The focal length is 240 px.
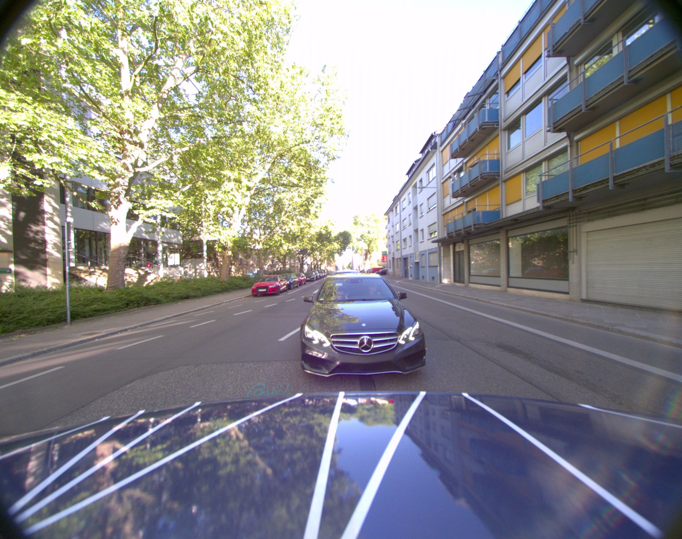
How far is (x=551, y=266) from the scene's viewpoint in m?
16.7

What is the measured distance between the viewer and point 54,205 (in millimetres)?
13901

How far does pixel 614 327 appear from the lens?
6098mm

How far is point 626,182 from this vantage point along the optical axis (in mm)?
6145

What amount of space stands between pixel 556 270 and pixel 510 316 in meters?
12.6

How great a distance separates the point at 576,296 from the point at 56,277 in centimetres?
2586

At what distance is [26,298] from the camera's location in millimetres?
7571

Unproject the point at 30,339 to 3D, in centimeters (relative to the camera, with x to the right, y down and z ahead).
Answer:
(-839, 182, 645)

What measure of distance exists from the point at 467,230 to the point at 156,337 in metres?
15.2

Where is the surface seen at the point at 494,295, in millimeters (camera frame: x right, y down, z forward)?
(8181, 1240, 12870)

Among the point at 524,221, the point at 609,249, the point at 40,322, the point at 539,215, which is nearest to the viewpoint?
the point at 40,322

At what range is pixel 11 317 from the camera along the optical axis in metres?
6.57

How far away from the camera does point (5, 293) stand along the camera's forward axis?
7378mm

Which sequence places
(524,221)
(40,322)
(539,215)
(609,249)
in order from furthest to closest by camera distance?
(524,221), (539,215), (609,249), (40,322)

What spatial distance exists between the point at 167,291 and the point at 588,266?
18.6 m

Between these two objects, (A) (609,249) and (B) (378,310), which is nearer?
(B) (378,310)

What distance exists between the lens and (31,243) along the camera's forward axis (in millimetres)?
12856

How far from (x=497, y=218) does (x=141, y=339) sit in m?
16.1

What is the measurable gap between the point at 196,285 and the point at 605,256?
19.7m

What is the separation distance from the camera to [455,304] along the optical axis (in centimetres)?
1102

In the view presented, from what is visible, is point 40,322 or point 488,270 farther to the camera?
point 488,270

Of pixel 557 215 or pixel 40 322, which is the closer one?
pixel 40 322

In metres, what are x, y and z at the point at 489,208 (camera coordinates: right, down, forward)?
(8.75, -3.79, 14.26)
